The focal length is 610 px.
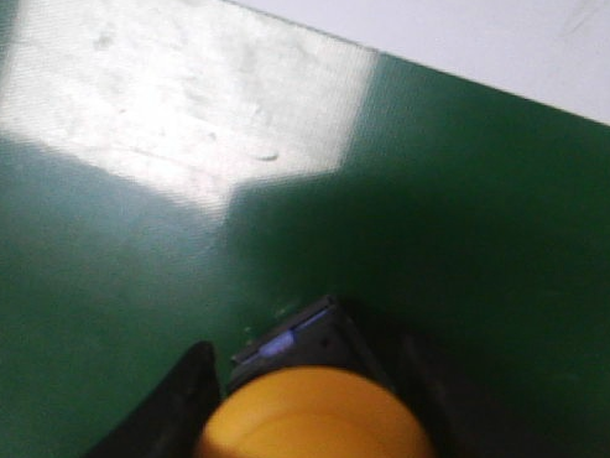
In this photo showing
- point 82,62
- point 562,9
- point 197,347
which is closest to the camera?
point 197,347

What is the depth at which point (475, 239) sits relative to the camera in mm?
163

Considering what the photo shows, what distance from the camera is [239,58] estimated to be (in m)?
0.161

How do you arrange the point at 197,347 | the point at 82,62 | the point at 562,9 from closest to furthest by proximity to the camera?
the point at 197,347 → the point at 82,62 → the point at 562,9

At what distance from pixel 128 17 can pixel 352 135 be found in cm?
6.7

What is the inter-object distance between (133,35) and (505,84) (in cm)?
14.2

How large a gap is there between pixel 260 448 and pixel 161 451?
0.044 feet

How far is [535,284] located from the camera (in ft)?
0.538

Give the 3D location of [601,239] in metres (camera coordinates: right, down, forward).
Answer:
(0.079, 0.003, 0.164)

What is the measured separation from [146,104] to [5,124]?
0.037 m

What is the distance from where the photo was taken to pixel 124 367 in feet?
0.538

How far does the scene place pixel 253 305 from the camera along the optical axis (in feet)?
0.538

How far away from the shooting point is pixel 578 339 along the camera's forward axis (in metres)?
0.165

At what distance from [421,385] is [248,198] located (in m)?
0.082

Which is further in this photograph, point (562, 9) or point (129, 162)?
point (562, 9)

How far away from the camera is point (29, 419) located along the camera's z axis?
0.164m

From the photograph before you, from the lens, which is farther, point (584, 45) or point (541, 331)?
point (584, 45)

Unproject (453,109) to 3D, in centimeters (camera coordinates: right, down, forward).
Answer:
(3.9, -3.2, 16.2)

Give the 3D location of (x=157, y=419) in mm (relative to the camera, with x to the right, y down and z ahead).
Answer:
(-20, 26, 85)

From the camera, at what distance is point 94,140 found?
0.531 feet

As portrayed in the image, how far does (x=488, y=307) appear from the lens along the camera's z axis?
164 millimetres

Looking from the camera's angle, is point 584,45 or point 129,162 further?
point 584,45
